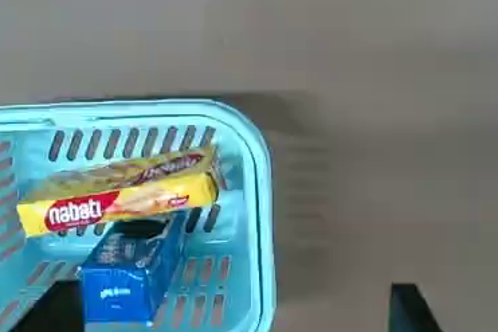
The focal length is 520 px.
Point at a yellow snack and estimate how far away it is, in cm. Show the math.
Pixel: (132, 188)
Edges: (17, 209), (219, 173)
Apparent span = sqrt((219 - 17)^2 + (209 - 173)^2) = 205 px
Real span: about 20.5 cm
Depth = focal length * real span / apparent span = 520 * 20.5 / 205 = 52.0 cm
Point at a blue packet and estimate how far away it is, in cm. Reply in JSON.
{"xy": [125, 274], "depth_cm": 44.2}
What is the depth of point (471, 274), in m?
0.623
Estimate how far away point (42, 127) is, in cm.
42.1
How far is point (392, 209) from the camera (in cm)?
60.9
